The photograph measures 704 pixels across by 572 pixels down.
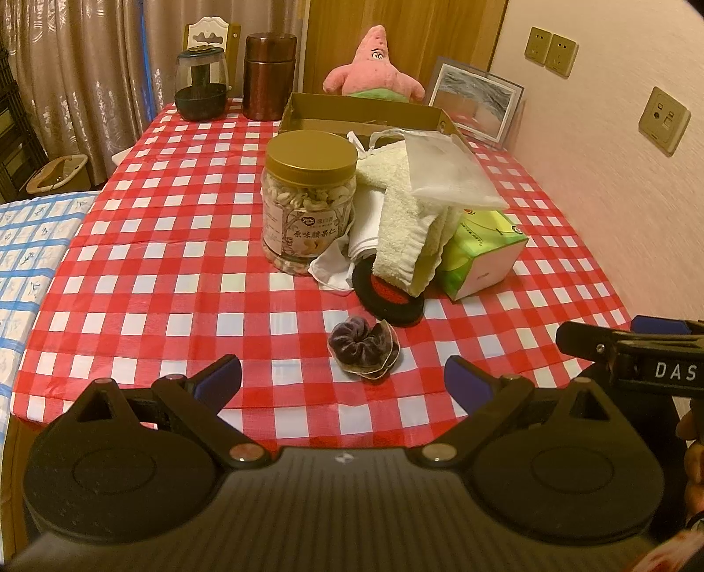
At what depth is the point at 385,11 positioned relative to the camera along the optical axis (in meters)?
0.589

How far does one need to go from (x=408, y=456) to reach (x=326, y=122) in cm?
70.0

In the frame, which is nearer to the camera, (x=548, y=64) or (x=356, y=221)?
(x=356, y=221)

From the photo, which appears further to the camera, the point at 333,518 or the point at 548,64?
the point at 548,64

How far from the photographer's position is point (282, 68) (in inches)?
22.47

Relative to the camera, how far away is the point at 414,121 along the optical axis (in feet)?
2.160

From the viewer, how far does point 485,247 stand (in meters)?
0.307

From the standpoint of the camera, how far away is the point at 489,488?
47mm

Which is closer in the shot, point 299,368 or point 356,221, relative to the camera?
point 299,368

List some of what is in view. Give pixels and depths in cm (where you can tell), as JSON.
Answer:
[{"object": "green tissue box", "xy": [482, 251], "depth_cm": 30.6}, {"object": "glass jar", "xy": [201, 86]}, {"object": "gold lid", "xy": [311, 155], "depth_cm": 29.4}, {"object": "brown canister", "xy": [269, 77], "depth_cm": 57.3}, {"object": "cardboard tray", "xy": [365, 117], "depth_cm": 65.2}, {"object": "dark purple scrunchie", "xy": [363, 344], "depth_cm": 28.2}]

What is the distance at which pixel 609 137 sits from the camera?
0.395 m

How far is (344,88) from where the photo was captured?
63.0 cm

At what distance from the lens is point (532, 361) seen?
31.5cm

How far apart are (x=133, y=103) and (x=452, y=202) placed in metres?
1.807

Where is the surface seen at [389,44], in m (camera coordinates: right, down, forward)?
(0.113, -0.583, 0.658)

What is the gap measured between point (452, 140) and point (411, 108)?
0.351m

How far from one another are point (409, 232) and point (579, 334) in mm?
193

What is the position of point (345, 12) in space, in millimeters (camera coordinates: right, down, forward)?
(5, -627, 585)
